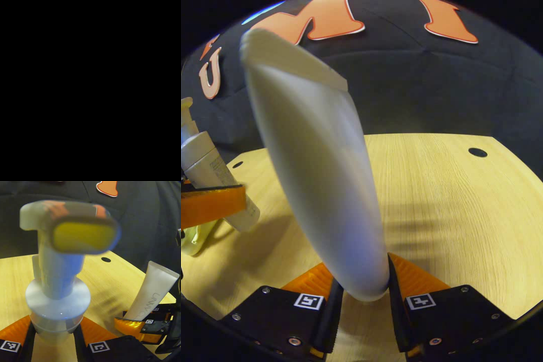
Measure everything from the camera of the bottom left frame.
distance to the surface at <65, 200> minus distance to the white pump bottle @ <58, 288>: 29.2cm
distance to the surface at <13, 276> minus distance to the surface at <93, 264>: -19.9cm
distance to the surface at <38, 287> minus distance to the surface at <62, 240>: 3.1cm
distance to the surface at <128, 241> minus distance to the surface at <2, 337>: 73.4cm
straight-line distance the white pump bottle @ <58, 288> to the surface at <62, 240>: 3.7cm
